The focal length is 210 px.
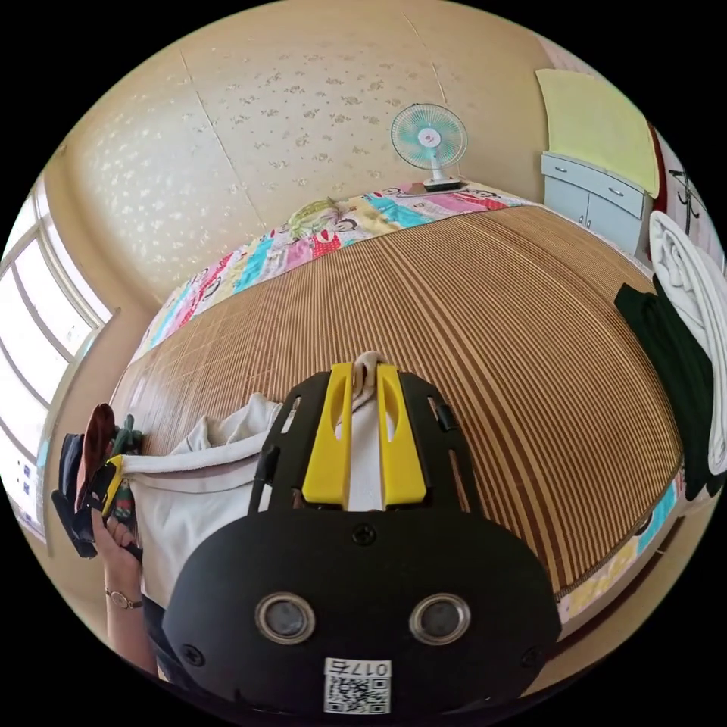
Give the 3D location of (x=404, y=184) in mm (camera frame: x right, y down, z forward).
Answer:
(268, -1225, 1065)

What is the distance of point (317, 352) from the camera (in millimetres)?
371

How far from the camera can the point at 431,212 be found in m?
0.664

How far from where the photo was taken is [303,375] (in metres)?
0.349

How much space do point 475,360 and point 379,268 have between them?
1.132 feet

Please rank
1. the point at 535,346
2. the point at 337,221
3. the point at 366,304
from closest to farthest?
the point at 535,346
the point at 366,304
the point at 337,221

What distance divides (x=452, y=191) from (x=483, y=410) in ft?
3.824

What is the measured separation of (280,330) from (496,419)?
440 mm

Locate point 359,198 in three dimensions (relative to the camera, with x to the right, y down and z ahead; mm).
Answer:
(-29, -1069, 1062)

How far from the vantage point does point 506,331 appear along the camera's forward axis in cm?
28.5

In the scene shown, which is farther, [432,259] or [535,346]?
[432,259]

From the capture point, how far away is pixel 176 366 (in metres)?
0.518

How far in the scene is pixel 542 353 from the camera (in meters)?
0.245

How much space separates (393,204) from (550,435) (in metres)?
1.097

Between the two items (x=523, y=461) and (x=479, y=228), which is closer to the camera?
(x=523, y=461)

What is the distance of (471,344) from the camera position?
292 mm

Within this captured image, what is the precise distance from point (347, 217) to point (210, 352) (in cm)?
82.7

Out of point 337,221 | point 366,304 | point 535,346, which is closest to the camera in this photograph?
point 535,346

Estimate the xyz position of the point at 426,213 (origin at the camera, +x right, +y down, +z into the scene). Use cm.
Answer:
(24.2, -60.7, 66.7)

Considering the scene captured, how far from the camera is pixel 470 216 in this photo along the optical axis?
0.567 m

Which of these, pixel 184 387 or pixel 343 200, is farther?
pixel 343 200

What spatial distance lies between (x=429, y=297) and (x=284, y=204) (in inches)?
51.23

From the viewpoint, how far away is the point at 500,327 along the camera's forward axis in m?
0.293
